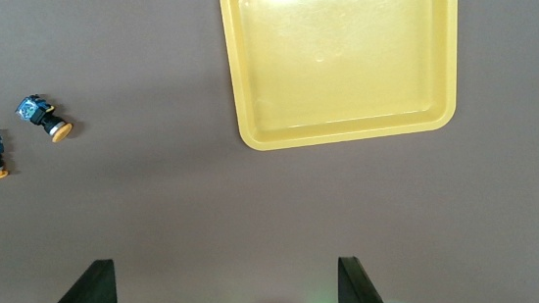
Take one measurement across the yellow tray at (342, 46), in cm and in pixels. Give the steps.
Physical size ≈ 32.9 cm
Edges: (230, 66), (455, 34)
Size in pixels = √((455 - 230)² + (66 - 34)²) = 227 px
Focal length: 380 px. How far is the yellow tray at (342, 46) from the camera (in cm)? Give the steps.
Depth = focal length · physical size / size in pixels = 380 · 32.9 / 227 = 55.1 cm
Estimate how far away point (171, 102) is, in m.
0.605
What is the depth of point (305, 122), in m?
0.611
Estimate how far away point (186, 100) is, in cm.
60.4
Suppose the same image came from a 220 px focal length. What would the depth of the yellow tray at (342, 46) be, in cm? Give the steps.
Depth = focal length · physical size / size in pixels = 220 · 32.9 / 227 = 31.9 cm
